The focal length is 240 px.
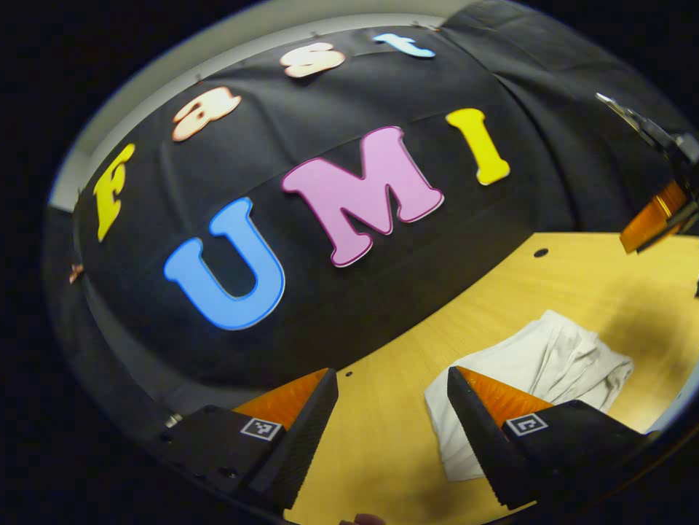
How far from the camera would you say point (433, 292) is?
2.233 ft

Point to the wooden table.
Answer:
(578, 284)

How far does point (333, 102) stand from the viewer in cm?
51.1

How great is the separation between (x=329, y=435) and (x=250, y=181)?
2.534 ft

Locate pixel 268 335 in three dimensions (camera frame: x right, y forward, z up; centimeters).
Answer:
(-24.7, 63.0, -23.9)

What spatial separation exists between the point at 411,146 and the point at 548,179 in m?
0.600

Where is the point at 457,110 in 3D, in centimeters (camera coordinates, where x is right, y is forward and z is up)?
(32.2, 54.8, 57.4)

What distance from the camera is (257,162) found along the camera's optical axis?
528mm

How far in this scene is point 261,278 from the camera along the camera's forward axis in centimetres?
58.3

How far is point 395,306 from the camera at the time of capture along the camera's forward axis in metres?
0.675

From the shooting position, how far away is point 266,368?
2.133 ft

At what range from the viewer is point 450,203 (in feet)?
2.012

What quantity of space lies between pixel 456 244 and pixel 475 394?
0.640 m

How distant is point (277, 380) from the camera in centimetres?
66.0

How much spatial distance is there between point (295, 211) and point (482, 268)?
61.1 centimetres
